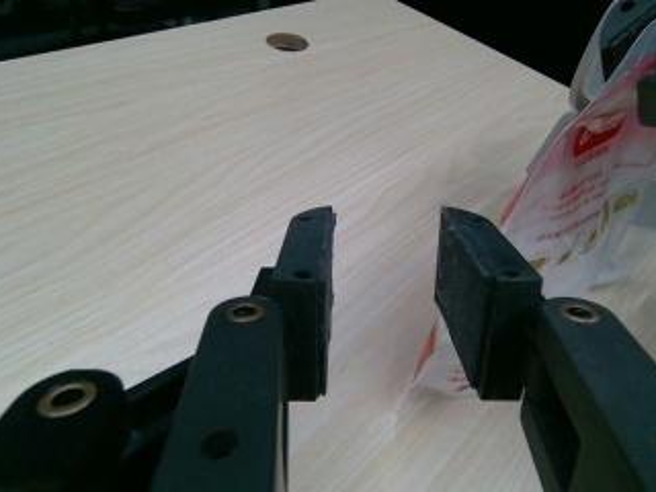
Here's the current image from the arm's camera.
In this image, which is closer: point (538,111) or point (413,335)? point (413,335)
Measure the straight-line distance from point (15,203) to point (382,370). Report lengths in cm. 26.3
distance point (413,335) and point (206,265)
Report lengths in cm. 13.9
